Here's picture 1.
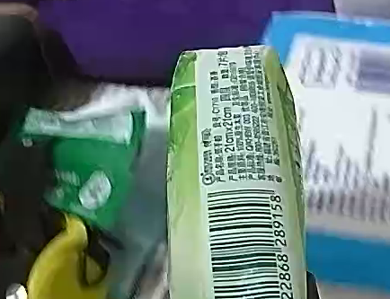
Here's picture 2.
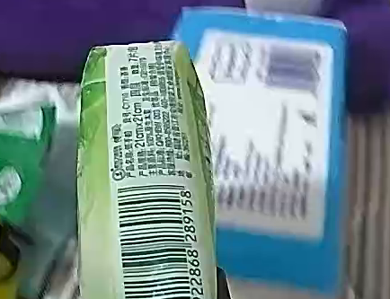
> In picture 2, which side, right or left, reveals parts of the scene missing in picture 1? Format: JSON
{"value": "right"}
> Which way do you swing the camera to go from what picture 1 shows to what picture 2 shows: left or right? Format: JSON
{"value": "right"}
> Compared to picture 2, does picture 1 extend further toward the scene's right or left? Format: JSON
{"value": "left"}
